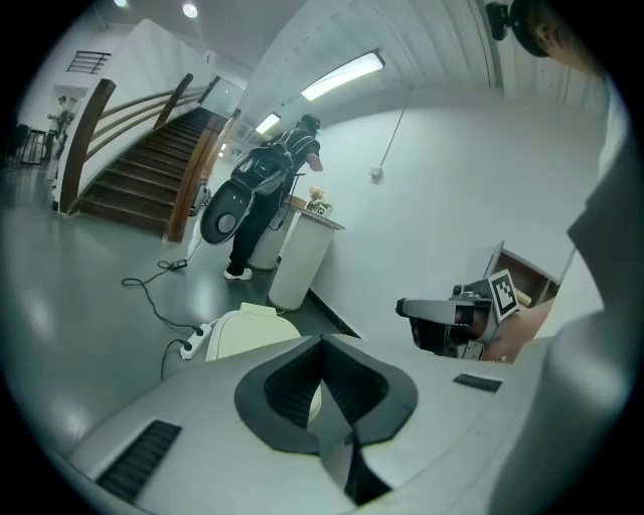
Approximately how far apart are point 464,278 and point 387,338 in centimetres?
64.0

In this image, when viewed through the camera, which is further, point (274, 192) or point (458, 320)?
point (274, 192)

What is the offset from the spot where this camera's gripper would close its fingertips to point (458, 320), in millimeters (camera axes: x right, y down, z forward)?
(176, 32, 47)

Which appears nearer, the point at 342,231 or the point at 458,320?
the point at 458,320

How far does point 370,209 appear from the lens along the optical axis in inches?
49.08

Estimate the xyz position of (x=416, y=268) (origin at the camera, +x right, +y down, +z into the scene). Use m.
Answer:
(0.625, 0.071, 0.927)

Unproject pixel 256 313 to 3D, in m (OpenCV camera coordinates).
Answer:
(-0.190, 0.160, 0.402)

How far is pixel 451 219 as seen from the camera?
80.2 centimetres

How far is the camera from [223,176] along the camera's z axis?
14.820 feet

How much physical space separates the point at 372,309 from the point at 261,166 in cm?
129.8

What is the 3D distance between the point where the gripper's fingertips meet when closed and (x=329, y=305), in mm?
1326

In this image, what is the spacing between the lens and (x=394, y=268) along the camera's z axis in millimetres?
1031

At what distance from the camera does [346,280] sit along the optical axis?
1.297m

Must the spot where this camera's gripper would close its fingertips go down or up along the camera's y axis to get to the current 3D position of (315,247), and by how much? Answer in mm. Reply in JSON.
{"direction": "up", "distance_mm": 122}

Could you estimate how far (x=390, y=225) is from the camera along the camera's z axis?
1.102 metres

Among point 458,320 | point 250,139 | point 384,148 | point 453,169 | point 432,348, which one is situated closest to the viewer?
point 458,320

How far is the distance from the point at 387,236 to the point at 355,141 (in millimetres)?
1273

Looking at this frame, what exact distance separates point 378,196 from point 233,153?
19.148 feet

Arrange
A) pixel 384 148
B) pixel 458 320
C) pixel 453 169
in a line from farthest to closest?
pixel 384 148 > pixel 453 169 > pixel 458 320

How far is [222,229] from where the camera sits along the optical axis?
0.916m

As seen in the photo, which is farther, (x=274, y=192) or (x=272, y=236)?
(x=272, y=236)

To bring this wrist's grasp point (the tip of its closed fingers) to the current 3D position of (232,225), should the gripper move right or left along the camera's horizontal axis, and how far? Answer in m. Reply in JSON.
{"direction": "left", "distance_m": 0.613}

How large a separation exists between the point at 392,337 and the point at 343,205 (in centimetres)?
123.5

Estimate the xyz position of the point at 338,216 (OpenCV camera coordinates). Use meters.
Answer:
(0.160, -0.408, 1.491)

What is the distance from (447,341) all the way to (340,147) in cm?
213.5

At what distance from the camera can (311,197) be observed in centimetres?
156.5

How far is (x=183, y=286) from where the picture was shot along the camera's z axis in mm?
815
